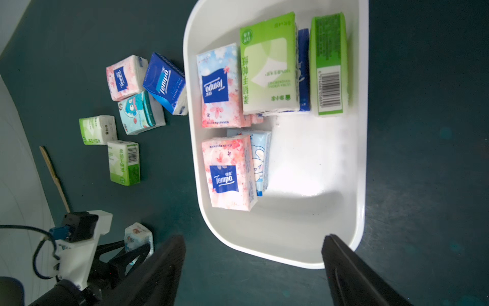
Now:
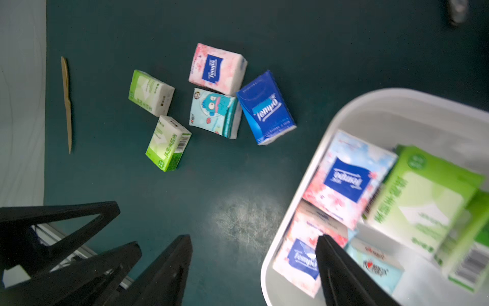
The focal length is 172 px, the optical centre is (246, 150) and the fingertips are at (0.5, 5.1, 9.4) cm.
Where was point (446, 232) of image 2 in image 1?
[291, 74]
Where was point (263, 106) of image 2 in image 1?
[161, 81]
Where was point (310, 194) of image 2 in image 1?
[203, 120]
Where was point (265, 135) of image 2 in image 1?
[172, 103]
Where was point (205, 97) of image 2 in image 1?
[125, 103]
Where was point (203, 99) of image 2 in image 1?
[125, 106]
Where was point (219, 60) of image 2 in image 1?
[121, 69]
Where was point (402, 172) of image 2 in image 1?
[243, 52]
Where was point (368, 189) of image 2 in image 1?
[229, 83]
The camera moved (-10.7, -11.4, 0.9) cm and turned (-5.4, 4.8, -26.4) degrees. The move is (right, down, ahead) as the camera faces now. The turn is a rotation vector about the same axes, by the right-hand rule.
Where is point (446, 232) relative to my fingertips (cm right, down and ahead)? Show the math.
Same point in image 1: (291, 74)
Lens distortion: small
With the camera's turn undone = (291, 74) rotated by (5.4, -4.8, 26.4) degrees = (311, 82)
Shift in y = 82 - 232 = -150 px
Pixels from centre = 82 - 150 = -68 px
Depth = (focal length * move down - pixels from centre * move ahead) / shift = (172 * (-11.4) - (-68) * 0.9) / (-150) = (-1960.8 - (-61.2)) / (-150) = -1899.6 / (-150) = 12.7 cm
Right of the camera ~ 14.8 cm
Down from the camera ~ 5.7 cm
Offset = (right, down, depth) - fingertips = (14.8, 5.7, 12.7) - (0.5, 5.1, 9.4) = (14.3, 0.6, 3.3) cm
Between the fingers? no
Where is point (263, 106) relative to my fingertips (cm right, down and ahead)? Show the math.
Same point in image 1: (161, 81)
Lens distortion: small
With the camera's turn undone = (161, 81) rotated by (5.4, -4.8, 26.4) degrees = (186, 21)
Shift in y = 21 - 106 = -85 px
Pixels from centre = 21 - 150 = -129 px
Depth = (focal length * move down - pixels from centre * move ahead) / shift = (172 * (-11.4) - (-129) * 0.9) / (-85) = (-1960.8 - (-116.1)) / (-85) = -1844.7 / (-85) = 21.7 cm
Right of the camera ~ 2.1 cm
Down from the camera ~ -5.2 cm
Offset = (right, down, depth) - fingertips = (2.1, -5.2, 21.7) - (0.5, 5.1, 9.4) = (1.6, -10.3, 12.3) cm
Between the fingers? no
